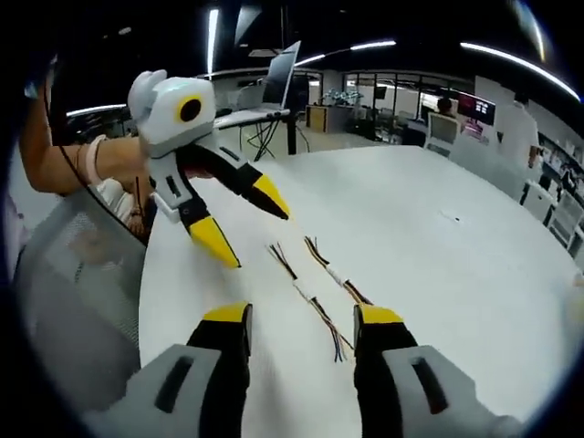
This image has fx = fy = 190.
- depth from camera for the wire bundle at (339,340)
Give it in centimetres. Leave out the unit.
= 16.6
